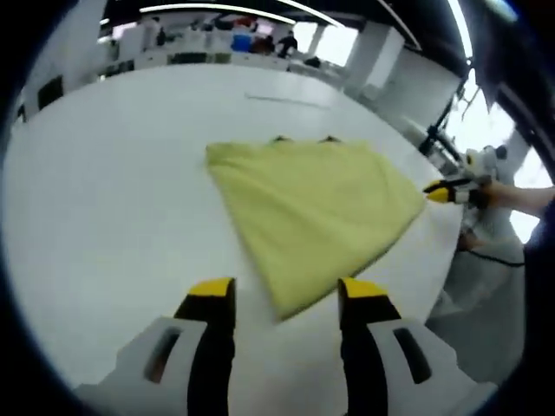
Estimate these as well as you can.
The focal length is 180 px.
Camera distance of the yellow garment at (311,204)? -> About 8.5 inches.
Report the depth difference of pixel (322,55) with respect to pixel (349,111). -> It's 137.2 inches farther away.
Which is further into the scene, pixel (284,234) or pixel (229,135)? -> I'd go with pixel (229,135).
